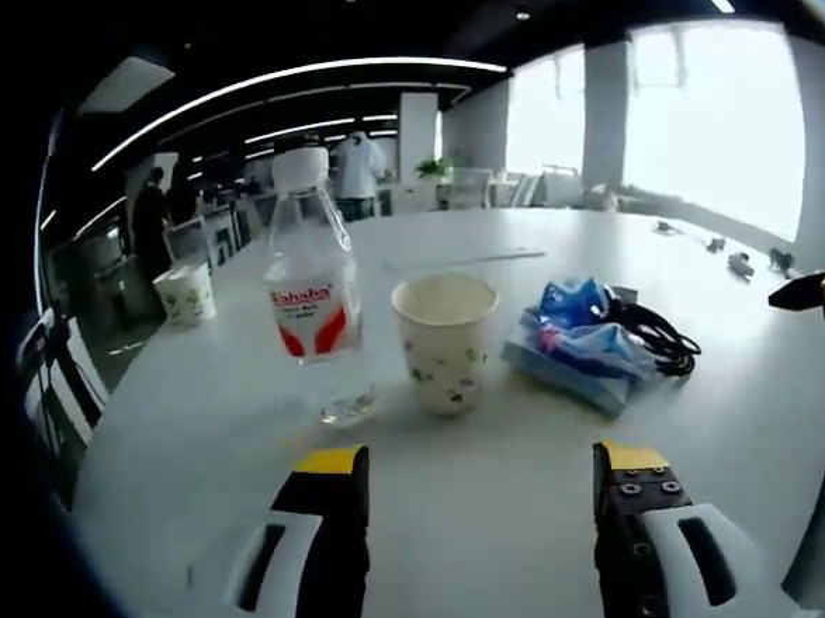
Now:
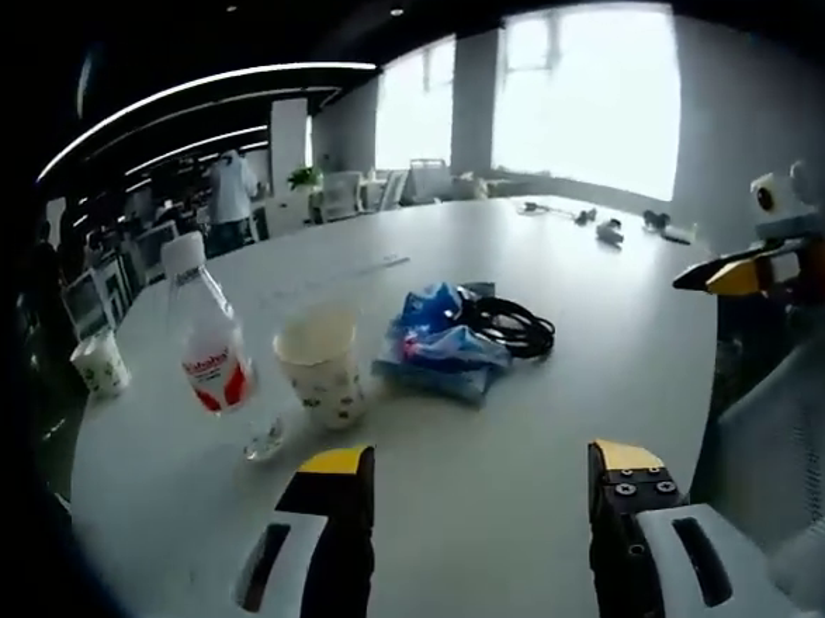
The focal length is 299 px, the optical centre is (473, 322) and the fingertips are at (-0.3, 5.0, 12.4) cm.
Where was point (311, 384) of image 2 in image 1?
[429, 351]
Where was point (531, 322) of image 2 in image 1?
[675, 339]
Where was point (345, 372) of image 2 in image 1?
[471, 349]
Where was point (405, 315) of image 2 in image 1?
[544, 305]
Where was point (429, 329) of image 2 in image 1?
[570, 324]
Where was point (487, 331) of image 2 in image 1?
[633, 338]
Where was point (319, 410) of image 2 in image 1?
[428, 387]
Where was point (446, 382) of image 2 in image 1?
[583, 385]
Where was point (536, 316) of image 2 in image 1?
[679, 334]
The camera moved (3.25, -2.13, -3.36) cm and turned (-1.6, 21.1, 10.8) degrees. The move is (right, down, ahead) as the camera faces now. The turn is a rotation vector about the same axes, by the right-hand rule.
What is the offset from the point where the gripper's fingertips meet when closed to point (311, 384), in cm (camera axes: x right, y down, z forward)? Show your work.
Match in image 1: (429, 351)
Lens distortion: too large to triangulate
Depth ≈ 18.2 cm
Right of the camera ≈ -11.3 cm
Down from the camera ≈ 4.3 cm
From the fingertips = (right, down, depth) − fingertips = (-11.3, 4.3, 18.2) − (-0.3, 5.0, 12.4) = (-11.0, -0.7, 5.8) cm
Is that point where the fingertips would close? no
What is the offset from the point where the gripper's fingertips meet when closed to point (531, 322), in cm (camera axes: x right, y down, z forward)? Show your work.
Match in image 1: (675, 339)
Lens distortion: too large to triangulate
Depth ≈ 36.5 cm
Right of the camera = (x − centre x) × depth / focal length = (531 − 473) × 36.5 / 299 = 7.1 cm
Down from the camera = (y − centre y) × depth / focal length = (322 − 322) × 36.5 / 299 = 0.0 cm
From the fingertips = (right, down, depth) − fingertips = (7.1, 0.0, 36.5) − (-0.3, 5.0, 12.4) = (7.4, -5.0, 24.1) cm
Is that point where the fingertips would close? no
